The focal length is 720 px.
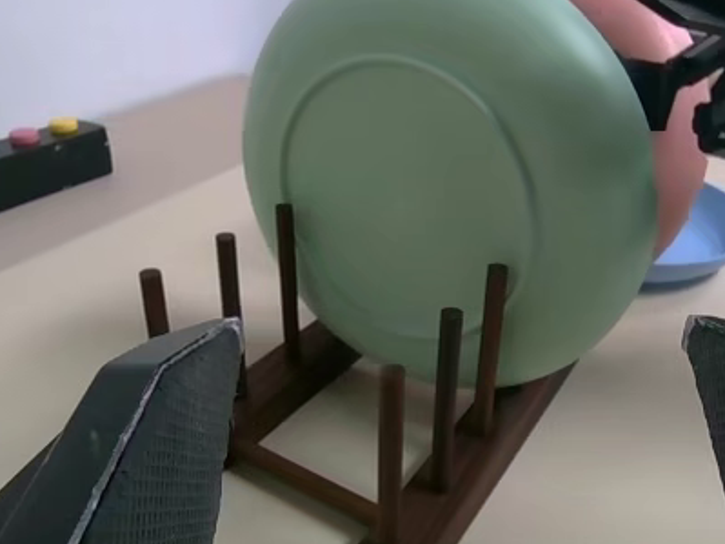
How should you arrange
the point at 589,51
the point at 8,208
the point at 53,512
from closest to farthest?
the point at 53,512 → the point at 589,51 → the point at 8,208

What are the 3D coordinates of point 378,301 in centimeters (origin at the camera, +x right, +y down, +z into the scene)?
(0.7, 1.2, 30.3)

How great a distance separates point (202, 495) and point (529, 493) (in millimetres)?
241

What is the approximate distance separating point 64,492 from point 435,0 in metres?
0.215

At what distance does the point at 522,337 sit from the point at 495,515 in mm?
75

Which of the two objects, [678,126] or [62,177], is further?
[62,177]

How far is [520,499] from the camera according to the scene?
296 mm

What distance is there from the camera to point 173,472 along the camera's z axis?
7.6 centimetres

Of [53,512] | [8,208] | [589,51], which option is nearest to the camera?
[53,512]

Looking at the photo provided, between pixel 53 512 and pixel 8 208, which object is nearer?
pixel 53 512

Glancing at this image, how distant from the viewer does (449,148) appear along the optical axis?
0.255m

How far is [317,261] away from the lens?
312 mm

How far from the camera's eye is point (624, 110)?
0.232m

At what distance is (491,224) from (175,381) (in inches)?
7.65

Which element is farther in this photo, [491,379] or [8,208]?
[8,208]

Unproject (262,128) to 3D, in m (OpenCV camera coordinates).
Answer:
(-0.040, -0.059, 0.297)

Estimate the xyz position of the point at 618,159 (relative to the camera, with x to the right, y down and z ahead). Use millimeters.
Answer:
(86, -38, 237)

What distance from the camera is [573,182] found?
240 millimetres

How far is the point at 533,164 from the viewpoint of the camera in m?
0.241

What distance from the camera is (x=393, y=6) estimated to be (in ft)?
0.811

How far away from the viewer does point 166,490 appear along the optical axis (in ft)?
0.242

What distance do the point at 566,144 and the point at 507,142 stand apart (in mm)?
19
